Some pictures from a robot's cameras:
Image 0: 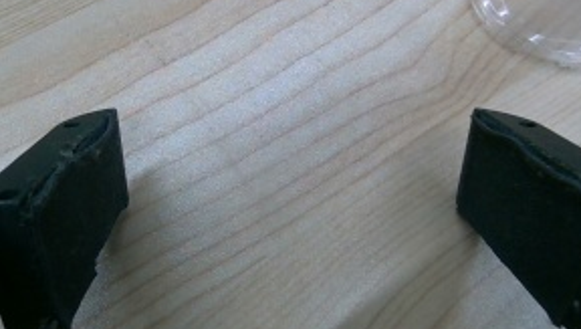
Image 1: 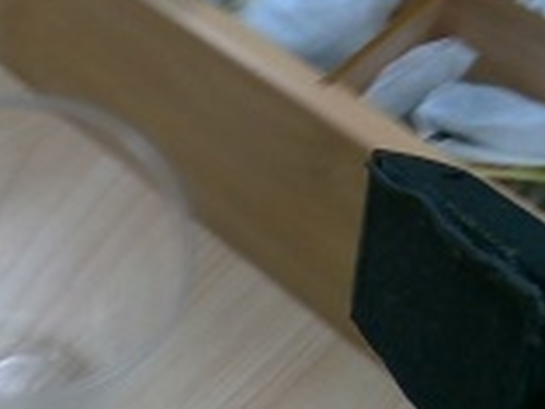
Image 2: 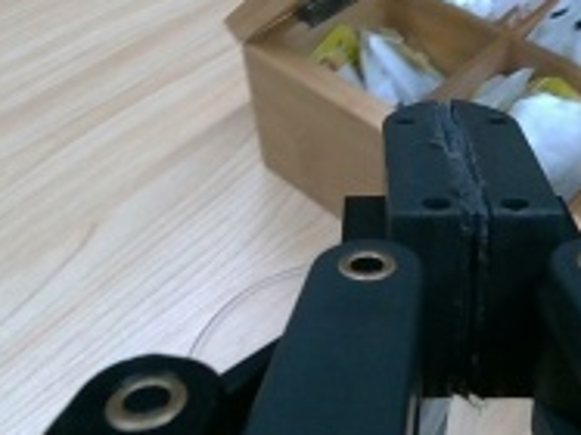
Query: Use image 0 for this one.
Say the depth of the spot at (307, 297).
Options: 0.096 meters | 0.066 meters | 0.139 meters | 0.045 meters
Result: 0.096 meters
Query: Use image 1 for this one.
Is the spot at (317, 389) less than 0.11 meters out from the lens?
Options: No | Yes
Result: No
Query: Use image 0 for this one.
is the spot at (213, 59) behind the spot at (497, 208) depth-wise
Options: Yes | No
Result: Yes
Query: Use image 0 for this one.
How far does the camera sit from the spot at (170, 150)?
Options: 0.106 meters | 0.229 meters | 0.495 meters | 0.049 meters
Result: 0.106 meters
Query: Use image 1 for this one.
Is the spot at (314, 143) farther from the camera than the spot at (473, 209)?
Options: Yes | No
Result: Yes
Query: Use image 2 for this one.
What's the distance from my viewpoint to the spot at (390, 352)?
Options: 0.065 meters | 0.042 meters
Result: 0.065 meters
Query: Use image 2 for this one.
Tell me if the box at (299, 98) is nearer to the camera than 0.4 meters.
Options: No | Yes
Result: Yes
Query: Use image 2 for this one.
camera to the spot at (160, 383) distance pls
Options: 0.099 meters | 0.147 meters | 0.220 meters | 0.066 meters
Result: 0.066 meters
